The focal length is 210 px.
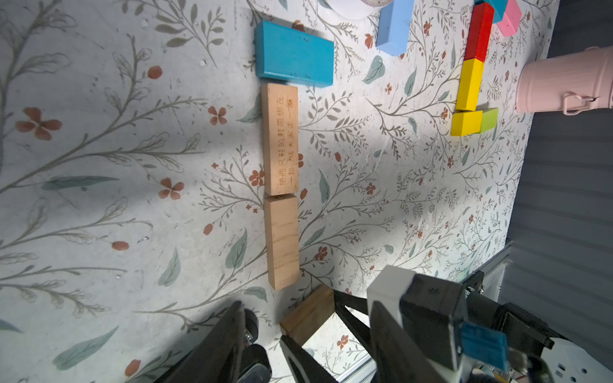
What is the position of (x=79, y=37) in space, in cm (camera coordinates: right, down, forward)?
(-11.0, -6.9, 10.3)

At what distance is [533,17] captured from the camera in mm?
395

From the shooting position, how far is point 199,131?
5.49 inches

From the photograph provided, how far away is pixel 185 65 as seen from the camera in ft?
0.42

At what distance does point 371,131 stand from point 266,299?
0.608ft

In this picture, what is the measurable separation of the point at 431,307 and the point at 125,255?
0.568 feet

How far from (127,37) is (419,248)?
38.0cm

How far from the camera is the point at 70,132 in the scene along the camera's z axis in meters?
0.11

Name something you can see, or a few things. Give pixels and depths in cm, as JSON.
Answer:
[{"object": "tan two-block column", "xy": [280, 139], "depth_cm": 15.7}, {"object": "teal block", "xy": [294, 54], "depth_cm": 14.8}]

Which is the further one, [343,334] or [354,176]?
[343,334]

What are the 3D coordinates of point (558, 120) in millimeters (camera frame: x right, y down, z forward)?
(594, -155, 502)

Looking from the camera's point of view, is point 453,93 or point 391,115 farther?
point 453,93

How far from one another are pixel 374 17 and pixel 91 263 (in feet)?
0.90

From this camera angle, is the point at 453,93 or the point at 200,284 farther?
the point at 453,93

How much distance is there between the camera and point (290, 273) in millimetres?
186

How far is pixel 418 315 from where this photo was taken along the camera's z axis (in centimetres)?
10.4

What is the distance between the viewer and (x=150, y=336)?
0.15 metres

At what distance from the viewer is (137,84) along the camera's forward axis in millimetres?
118
